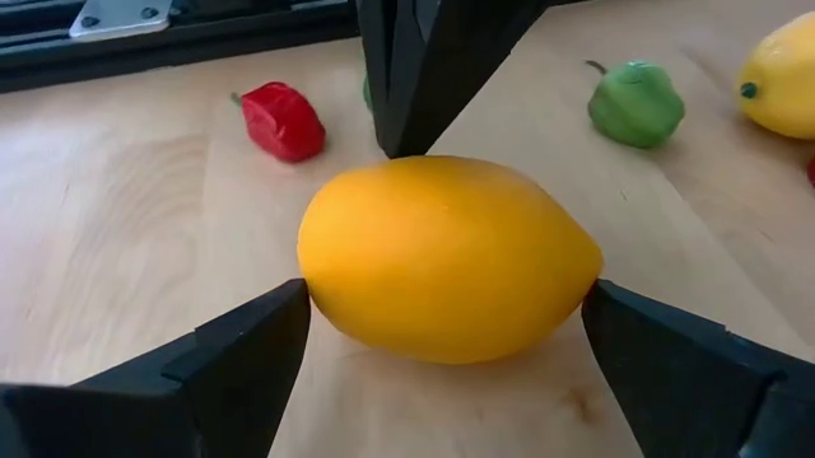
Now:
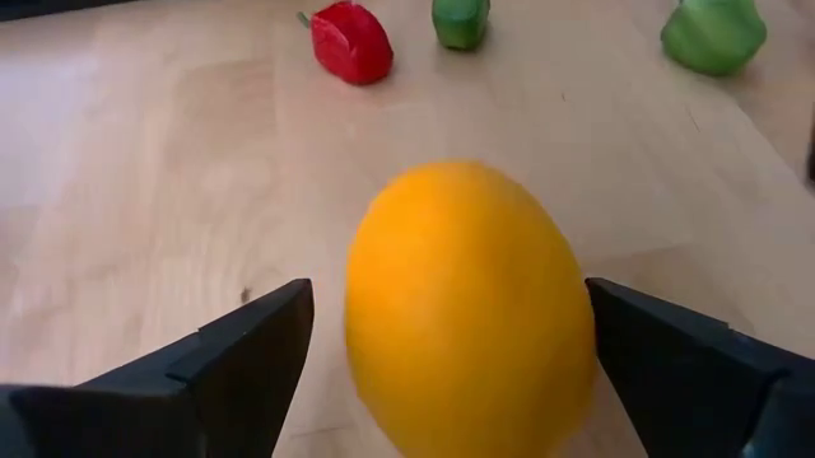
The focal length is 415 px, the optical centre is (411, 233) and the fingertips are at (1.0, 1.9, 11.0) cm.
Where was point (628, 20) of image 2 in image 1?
[556, 96]
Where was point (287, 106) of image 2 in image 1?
[214, 183]
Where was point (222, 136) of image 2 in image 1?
[145, 215]
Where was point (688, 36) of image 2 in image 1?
[610, 111]
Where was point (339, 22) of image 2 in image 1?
[265, 102]
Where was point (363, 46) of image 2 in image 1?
[290, 125]
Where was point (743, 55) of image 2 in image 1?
[663, 129]
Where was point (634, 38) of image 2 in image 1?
[563, 113]
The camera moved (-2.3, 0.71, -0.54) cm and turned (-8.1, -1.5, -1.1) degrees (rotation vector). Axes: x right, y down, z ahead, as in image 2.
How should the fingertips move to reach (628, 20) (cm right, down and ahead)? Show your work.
Same point in image 1: (556, 96)
Lens distortion: small
Without the rotation = (556, 96) rotated by (8.1, 1.5, 1.1) degrees = (581, 29)
Shift in x = 581 - 628 = -47 px
Pixels from centre = 581 - 411 = 170 px
Depth = (focal length * move right - pixels from centre * move ahead) / shift = (415 * (-2.3) - 170 * (-0.54)) / (-47) = (-954.5 - (-91.8)) / (-47) = -862.7 / (-47) = 18.4 cm
Right of the camera ~ 9.8 cm
Down from the camera ~ -9.6 cm
Offset = (right, down, depth) - fingertips = (9.8, -9.6, 18.4) - (1.0, 1.9, 11.0) = (8.8, -11.5, 7.4) cm
If I closed now, would that point be between the fingertips? no
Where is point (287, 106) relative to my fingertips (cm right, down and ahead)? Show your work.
Same point in image 1: (214, 183)
Lens distortion: small
Without the rotation = (214, 183) rotated by (8.1, 1.5, 1.1) degrees = (223, 119)
Shift in x = 223 - 287 = -64 px
Pixels from centre = 223 - 411 = -188 px
Depth = (focal length * move right - pixels from centre * move ahead) / shift = (415 * (-2.3) - (-188) * (-0.54)) / (-64) = (-954.5 - 101.52) / (-64) = -1056.02 / (-64) = 16.5 cm
Right of the camera = (x - centre x) * depth / focal length = (287 - 411) * 16.5 / 415 = -4.9 cm
Down from the camera = (y - centre y) * depth / focal length = (106 - 233) * 16.5 / 415 = -5.0 cm
Offset = (right, down, depth) - fingertips = (-4.9, -5.0, 16.5) - (1.0, 1.9, 11.0) = (-5.9, -6.9, 5.5) cm
If I closed now, would that point be between the fingertips? no
